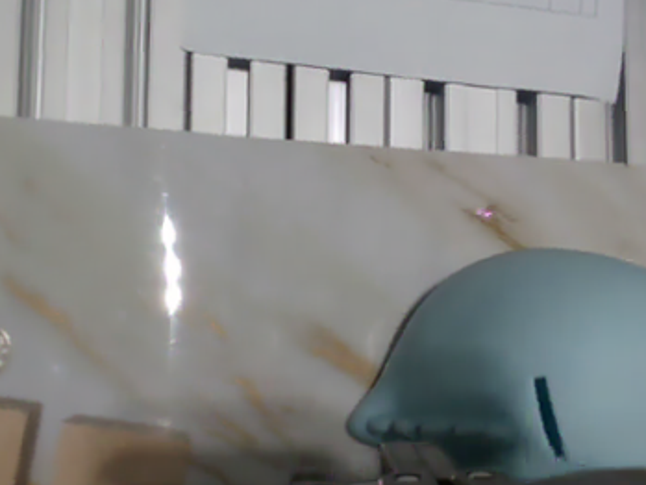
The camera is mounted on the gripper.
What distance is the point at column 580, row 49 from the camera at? Around 0.417 meters.
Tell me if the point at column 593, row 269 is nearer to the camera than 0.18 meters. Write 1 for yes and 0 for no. 0
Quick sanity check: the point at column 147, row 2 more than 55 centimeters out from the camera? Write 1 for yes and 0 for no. 0
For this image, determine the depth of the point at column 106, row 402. Around 0.349 meters.
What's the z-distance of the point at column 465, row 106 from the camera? Around 0.401 meters.
